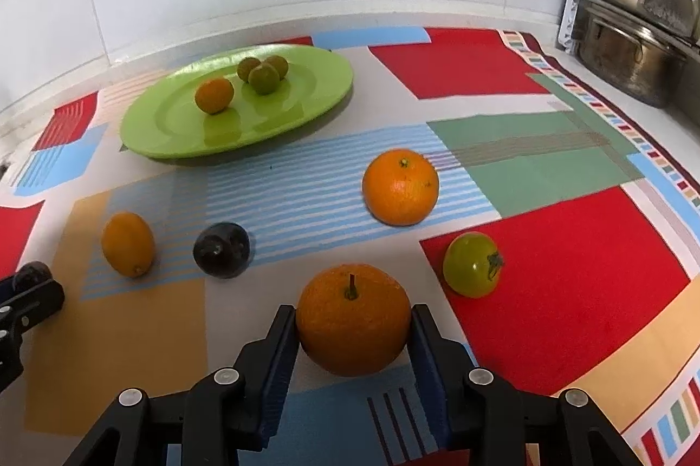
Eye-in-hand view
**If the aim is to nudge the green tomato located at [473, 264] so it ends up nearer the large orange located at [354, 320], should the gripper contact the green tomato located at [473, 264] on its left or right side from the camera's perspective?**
right

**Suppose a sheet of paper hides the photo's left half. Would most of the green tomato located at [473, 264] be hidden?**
no

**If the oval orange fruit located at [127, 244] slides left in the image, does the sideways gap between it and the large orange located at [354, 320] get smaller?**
no

